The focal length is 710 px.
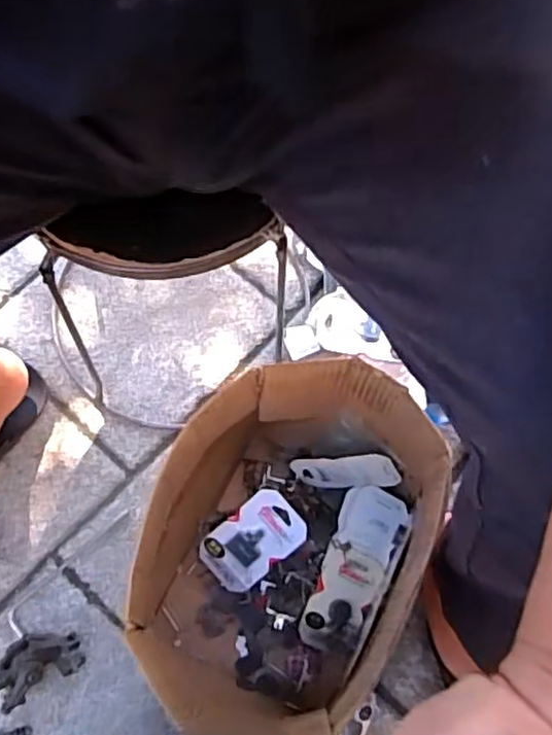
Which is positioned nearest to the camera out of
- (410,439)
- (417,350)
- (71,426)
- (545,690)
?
(545,690)

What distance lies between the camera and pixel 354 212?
0.359 m

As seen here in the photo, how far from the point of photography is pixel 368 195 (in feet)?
1.145

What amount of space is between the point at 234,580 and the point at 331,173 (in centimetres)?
42.6

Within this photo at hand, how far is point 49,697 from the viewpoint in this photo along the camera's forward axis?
0.642m

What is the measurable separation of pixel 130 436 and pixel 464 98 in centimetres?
53.3

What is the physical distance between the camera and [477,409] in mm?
290

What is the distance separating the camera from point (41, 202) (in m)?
0.411

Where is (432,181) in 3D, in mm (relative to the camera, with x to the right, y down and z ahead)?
(66, -79, 311)

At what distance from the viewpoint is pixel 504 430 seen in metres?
0.268

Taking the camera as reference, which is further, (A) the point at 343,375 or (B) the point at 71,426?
(B) the point at 71,426

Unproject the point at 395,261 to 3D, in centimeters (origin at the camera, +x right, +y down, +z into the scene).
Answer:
(5.4, -4.8, 33.0)

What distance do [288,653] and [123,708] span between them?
16.7cm

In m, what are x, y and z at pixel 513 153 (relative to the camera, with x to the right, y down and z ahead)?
(0.091, -0.082, 0.284)

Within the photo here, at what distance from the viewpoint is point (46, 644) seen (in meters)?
0.643

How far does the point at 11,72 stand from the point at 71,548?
49.1 centimetres

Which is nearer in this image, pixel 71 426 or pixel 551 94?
pixel 551 94

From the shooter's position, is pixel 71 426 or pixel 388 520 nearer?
pixel 388 520

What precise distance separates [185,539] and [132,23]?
1.662 ft

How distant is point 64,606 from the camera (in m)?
0.677

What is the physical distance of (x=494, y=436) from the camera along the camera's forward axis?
0.921 feet

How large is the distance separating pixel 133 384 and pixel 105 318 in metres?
0.085

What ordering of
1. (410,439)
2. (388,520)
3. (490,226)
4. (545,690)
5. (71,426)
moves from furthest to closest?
(71,426)
(388,520)
(410,439)
(490,226)
(545,690)
